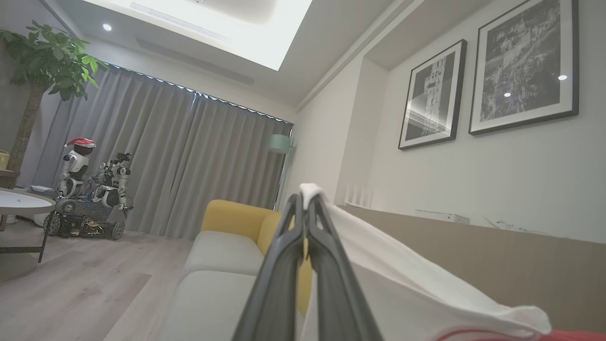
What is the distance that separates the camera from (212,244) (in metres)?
1.85

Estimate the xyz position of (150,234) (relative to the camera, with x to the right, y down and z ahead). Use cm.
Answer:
(-202.7, 71.2, 301.9)

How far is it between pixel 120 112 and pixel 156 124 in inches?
18.33

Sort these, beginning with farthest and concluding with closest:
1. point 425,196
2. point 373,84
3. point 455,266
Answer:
point 373,84, point 425,196, point 455,266

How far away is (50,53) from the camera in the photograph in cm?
205.1

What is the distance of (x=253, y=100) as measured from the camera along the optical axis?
3573mm

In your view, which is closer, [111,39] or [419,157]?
[419,157]

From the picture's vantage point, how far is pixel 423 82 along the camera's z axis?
5.066 ft

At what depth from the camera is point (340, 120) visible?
6.784 feet

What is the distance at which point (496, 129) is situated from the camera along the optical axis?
1.04 m

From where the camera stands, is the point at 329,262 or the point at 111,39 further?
the point at 111,39

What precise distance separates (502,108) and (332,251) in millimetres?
1345

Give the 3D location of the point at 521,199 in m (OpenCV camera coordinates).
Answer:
(0.867, 0.074, 0.889)

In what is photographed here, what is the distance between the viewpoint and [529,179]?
2.884ft

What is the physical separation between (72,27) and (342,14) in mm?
3327

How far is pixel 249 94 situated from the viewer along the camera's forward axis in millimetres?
3555

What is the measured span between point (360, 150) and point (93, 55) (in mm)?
3656

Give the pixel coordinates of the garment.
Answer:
(402, 284)
